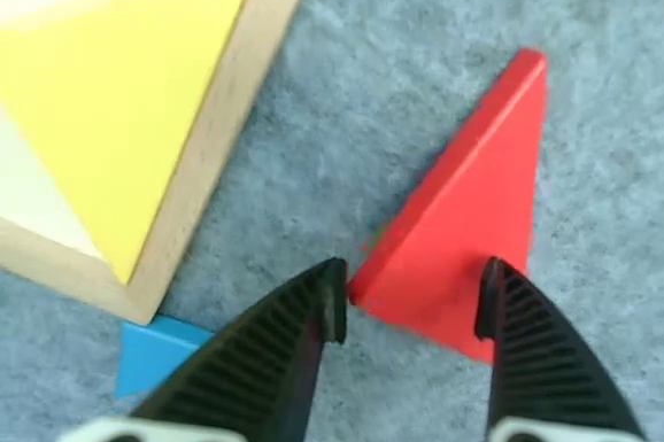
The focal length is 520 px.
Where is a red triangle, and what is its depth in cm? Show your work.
Pixel: (468, 214)
Endpoints: (417, 330), (533, 50)
Size in pixels = √((533 − 417)² + (330 − 50)²) = 303 px
Actual size ≈ 7.4 cm
Distance from the camera = focal length × actual size / size in pixels = 520 × 7.4 / 303 = 12.7 cm
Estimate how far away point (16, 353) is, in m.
0.17
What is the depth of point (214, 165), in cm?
12.1
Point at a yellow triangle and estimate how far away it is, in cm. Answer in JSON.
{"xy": [106, 72], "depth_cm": 11.2}
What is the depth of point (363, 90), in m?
0.12
